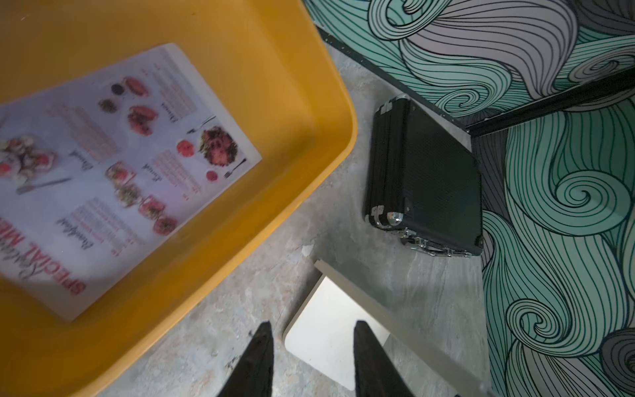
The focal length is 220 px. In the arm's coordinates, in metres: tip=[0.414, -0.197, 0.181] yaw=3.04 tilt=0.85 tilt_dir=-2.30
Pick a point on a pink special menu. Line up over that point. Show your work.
Pink special menu: pixel (113, 164)
Spot straight below the gripper: (222, 279)
Gap right in the picture ≈ -0.099 m
Gap up in the picture ≈ 0.098 m
Picture right, in the arm's axes = (cos(yaw), sin(yaw)) = (cos(3.04), sin(3.04)) = (-0.995, 0.101)
Picture up, in the arm's axes = (-sin(yaw), cos(yaw)) = (-0.101, -0.995)
Move = gap right × picture right + gap up × picture up = -0.099 × (-0.995, 0.101) + 0.098 × (-0.101, -0.995) = (0.089, -0.108) m
New position = tip + move = (0.414, -0.197) + (0.089, -0.108) = (0.503, -0.305) m
Distance to move = √(0.089² + (-0.108)²) = 0.140 m
Lined up before moving (within 0.02 m)? 0.140 ≥ 0.02, so no
